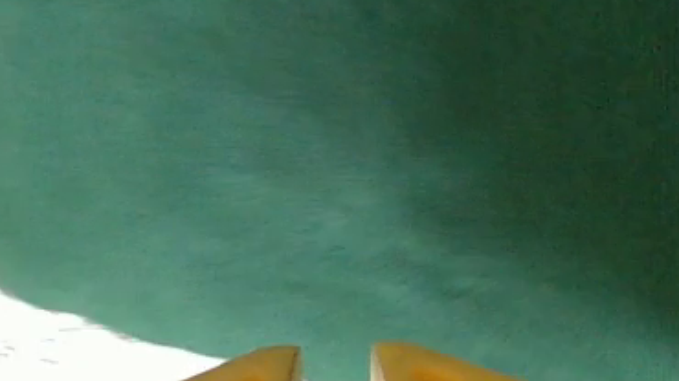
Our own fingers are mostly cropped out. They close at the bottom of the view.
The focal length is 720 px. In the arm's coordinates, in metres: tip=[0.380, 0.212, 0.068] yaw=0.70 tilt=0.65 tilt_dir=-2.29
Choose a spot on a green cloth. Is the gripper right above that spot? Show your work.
Green cloth: pixel (329, 11)
Spot straight below the gripper: (467, 226)
Gap right in the picture ≈ -0.028 m
Gap up in the picture ≈ 0.032 m
Picture right, in the arm's axes = (cos(yaw), sin(yaw)) = (cos(0.70), sin(0.70)) = (0.765, 0.644)
Picture up, in the arm's axes = (-sin(yaw), cos(yaw)) = (-0.644, 0.765)
Move = gap right * picture right + gap up * picture up = -0.028 * (0.765, 0.644) + 0.032 * (-0.644, 0.765) = (-0.042, 0.006) m
Goal = tip + move = (0.380, 0.212) + (-0.042, 0.006) = (0.338, 0.218) m
Distance to move = sqrt((-0.042)^2 + 0.006^2) = 0.042 m
Lined up (within 0.02 m)? 0.042 >= 0.02, so no
